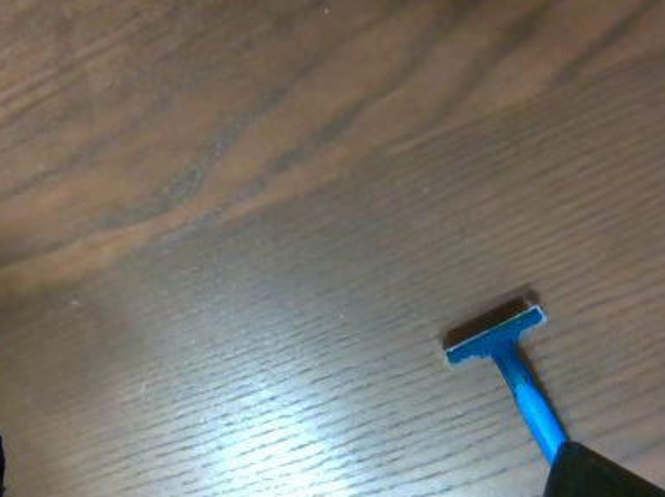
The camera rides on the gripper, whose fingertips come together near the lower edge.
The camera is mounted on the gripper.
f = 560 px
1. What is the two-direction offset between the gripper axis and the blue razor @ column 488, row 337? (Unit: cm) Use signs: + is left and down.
-8.7, 4.4
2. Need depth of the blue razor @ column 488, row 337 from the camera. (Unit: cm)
22.6
